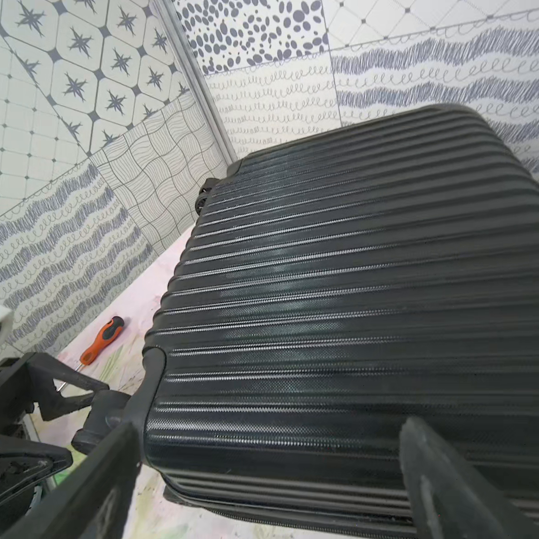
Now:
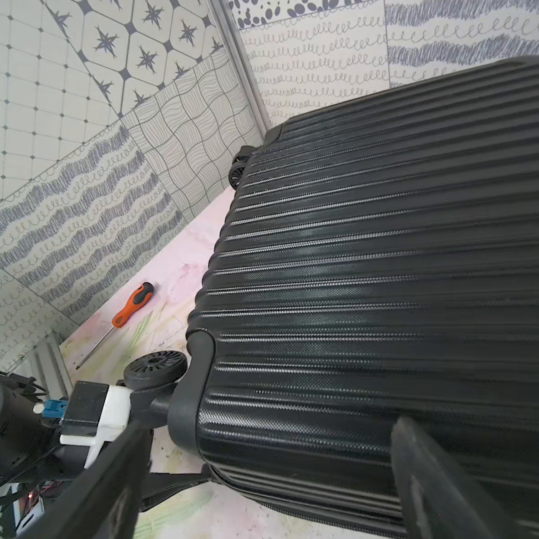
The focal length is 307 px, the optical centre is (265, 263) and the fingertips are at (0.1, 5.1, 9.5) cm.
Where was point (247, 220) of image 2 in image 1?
[207, 246]
